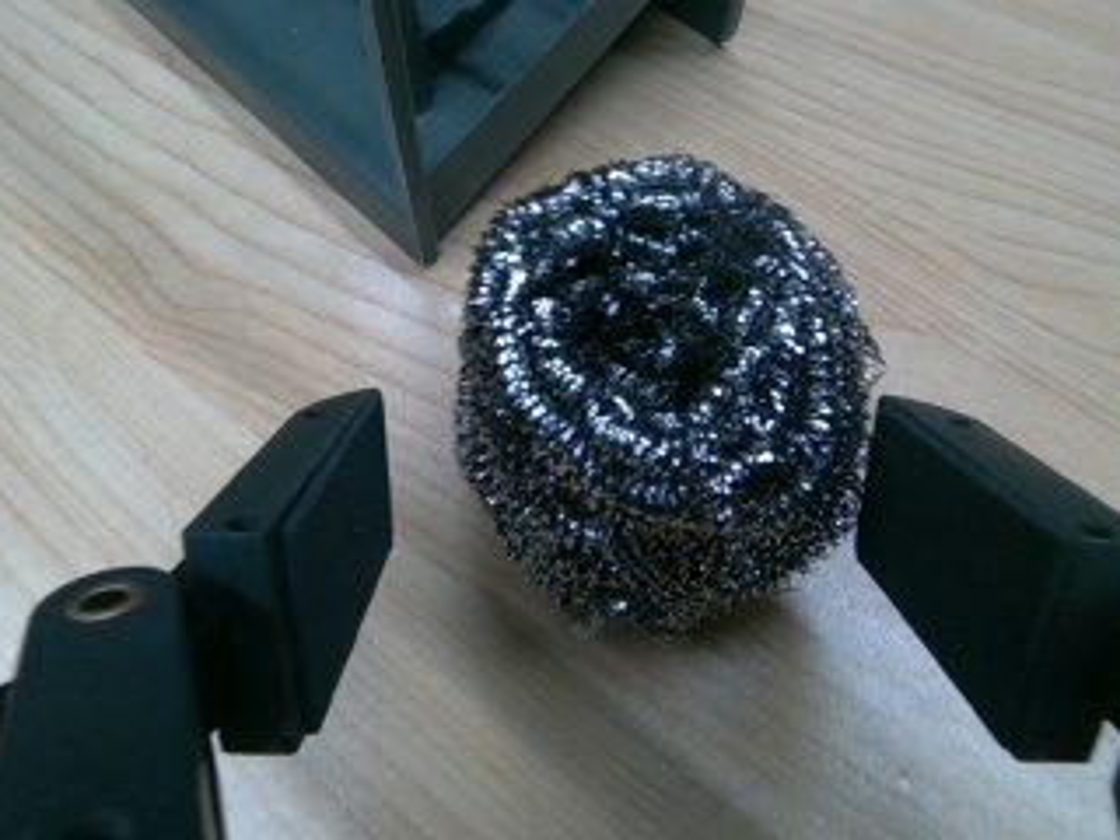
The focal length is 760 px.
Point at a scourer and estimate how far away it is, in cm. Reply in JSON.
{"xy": [670, 351], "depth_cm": 7.7}
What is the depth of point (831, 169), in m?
0.160
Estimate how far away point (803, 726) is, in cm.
11.2
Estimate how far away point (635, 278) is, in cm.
8.1
